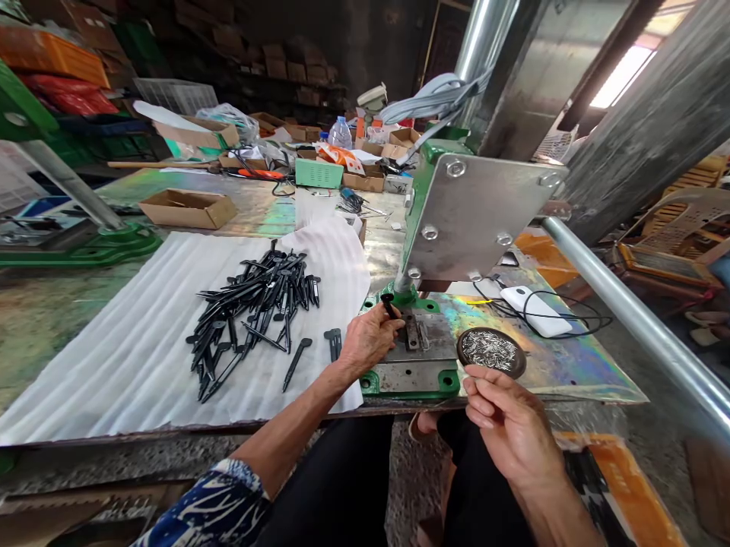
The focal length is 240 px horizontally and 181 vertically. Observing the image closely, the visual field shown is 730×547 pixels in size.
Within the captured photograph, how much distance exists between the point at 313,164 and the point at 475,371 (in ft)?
3.04

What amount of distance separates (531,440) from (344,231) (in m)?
0.51

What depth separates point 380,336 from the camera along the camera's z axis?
28.7 cm

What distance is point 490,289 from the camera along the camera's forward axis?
53.0 centimetres

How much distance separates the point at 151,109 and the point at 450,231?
1347mm

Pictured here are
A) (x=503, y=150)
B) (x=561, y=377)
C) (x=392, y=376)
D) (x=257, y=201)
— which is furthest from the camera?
(x=257, y=201)

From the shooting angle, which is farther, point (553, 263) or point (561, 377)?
point (553, 263)

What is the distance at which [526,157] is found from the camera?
11.8 cm

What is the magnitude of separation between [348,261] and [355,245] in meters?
0.05

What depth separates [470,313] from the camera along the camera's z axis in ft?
1.55

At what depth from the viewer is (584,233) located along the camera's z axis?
1290 millimetres

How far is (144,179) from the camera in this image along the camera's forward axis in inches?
33.92

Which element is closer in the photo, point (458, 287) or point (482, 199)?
point (482, 199)

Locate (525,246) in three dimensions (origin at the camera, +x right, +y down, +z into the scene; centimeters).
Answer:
(97.3, -22.1, 133.6)

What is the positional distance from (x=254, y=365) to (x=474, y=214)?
40.0 centimetres

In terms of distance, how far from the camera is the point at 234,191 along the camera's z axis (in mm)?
874

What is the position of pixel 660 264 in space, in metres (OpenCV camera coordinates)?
(1.392, -0.059, 0.948)

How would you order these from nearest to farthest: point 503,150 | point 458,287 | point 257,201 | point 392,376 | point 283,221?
point 503,150 < point 392,376 < point 458,287 < point 283,221 < point 257,201

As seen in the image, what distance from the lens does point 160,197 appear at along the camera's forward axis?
667 mm

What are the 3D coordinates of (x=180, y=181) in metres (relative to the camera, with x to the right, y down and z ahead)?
(-0.604, -0.409, 0.891)

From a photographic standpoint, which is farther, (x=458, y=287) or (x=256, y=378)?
(x=458, y=287)

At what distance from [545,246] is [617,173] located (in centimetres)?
53.7

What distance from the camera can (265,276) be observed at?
510 millimetres
